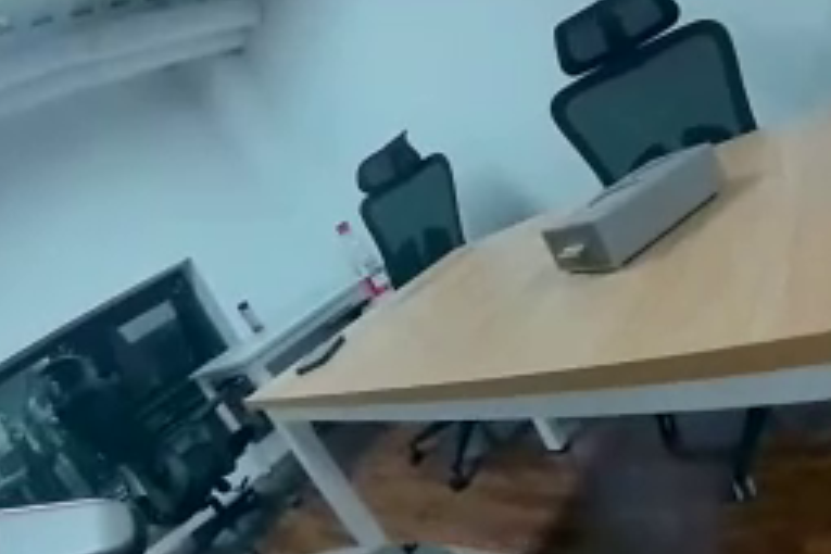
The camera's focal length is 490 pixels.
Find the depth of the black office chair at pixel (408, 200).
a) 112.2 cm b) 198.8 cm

b

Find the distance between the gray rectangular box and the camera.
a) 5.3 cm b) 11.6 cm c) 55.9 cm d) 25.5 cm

c

